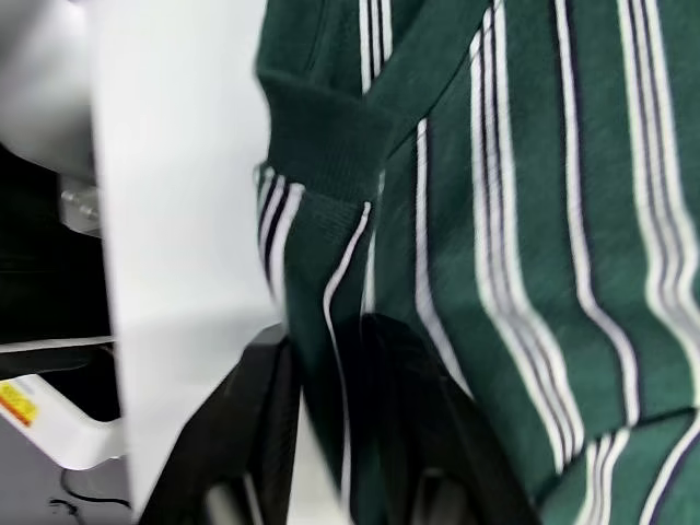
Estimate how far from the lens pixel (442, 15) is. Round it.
9cm
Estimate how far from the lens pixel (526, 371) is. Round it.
10cm
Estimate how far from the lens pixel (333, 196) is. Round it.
9cm
